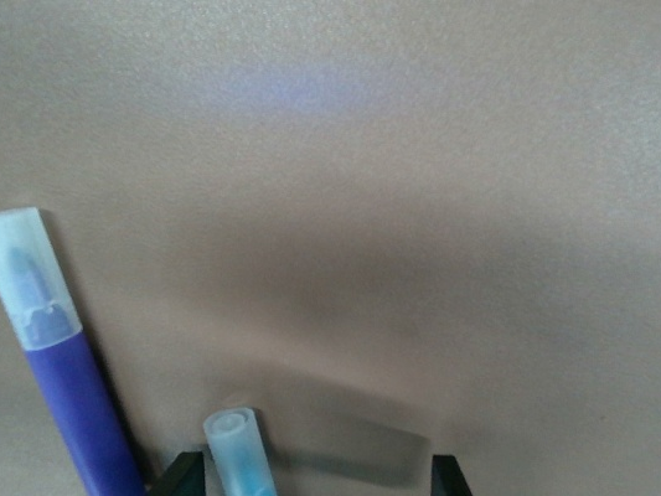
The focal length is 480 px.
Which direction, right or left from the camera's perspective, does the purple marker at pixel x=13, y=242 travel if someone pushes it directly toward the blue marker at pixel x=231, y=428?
right

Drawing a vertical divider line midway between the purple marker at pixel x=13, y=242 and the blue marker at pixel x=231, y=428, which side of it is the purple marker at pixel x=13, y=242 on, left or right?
left

